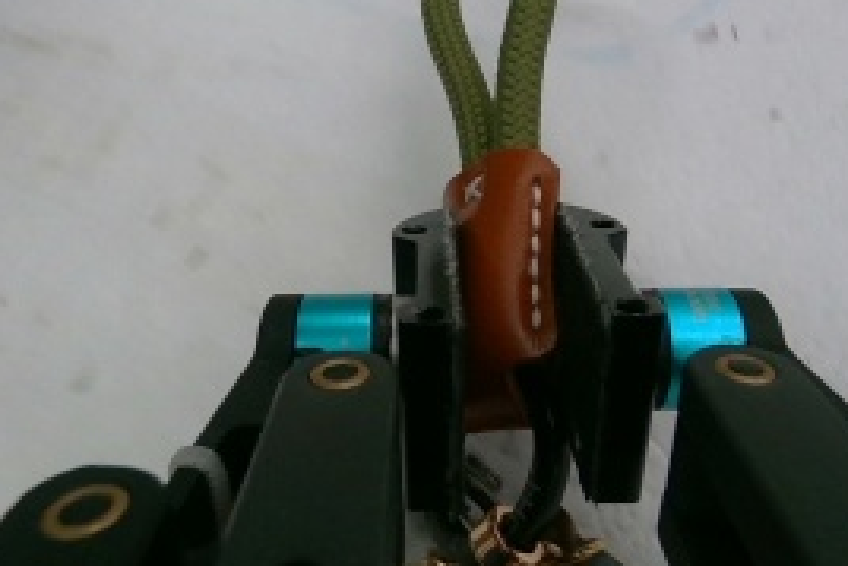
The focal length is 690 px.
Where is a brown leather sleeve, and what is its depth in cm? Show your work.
Position in the image: (501, 191)
Opposite edges: (501, 150), (501, 428)
Span in pixels = 428 - 150 = 278 px
Actual span ≈ 4.0 cm
Distance = focal length * actual span / span in pixels = 690 * 4.0 / 278 = 9.9 cm
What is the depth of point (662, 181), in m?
0.132
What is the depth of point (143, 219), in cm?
14.7
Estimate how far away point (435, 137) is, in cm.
14.6
